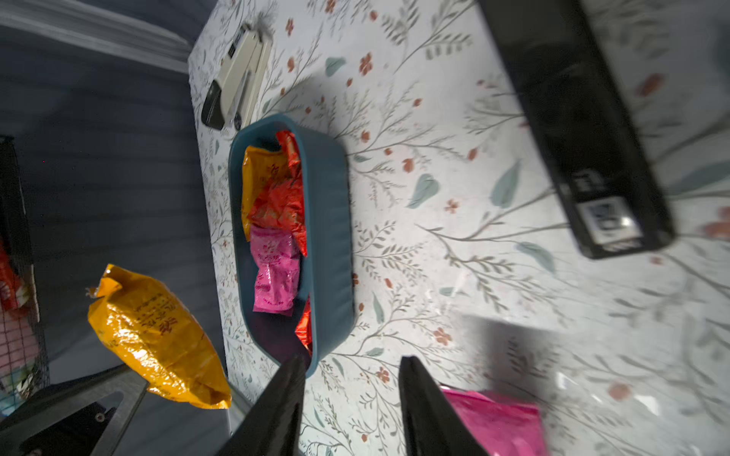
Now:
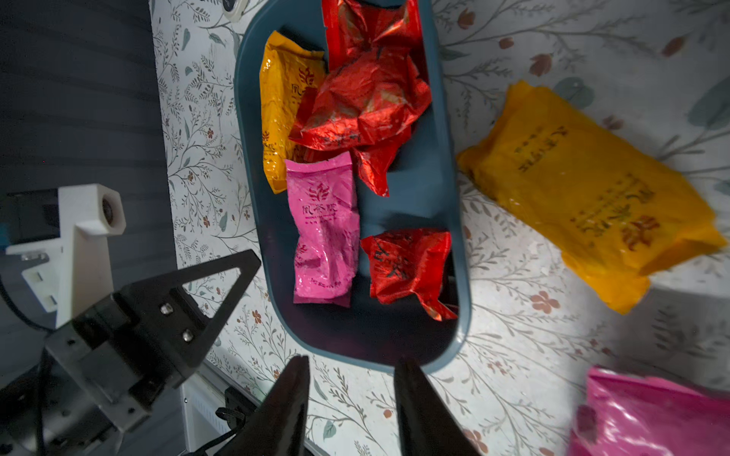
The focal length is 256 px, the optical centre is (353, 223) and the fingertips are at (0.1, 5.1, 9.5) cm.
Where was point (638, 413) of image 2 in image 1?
[465, 418]
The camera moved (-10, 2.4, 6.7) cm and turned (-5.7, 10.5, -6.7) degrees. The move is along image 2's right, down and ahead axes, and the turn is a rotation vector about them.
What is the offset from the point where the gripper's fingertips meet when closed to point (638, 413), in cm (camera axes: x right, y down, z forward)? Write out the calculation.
Same point in image 1: (465, 418)
Lens distortion: small
Without the rotation = (465, 418) rotated by (5.7, -10.5, 6.7) degrees = (389, 380)
Disparity in x = 389 − 638 = -249 px
Pixels from centre = 389 − 353 = 36 px
Depth = (focal length × move right − pixels from centre × move ahead) ÷ disparity = (256 × (-10) − 36 × 6.7) ÷ (-249) = (-2560 − 241.2) ÷ (-249) = -2801.2 ÷ (-249) = 11.2 cm
Right of the camera ≈ 12.5 cm
Down from the camera ≈ 7.8 cm
From the fingertips = (right, down, depth) − fingertips = (12.5, 7.8, 11.2) − (0.1, 5.1, 9.5) = (12.4, 2.7, 1.7) cm
Between the fingers? no
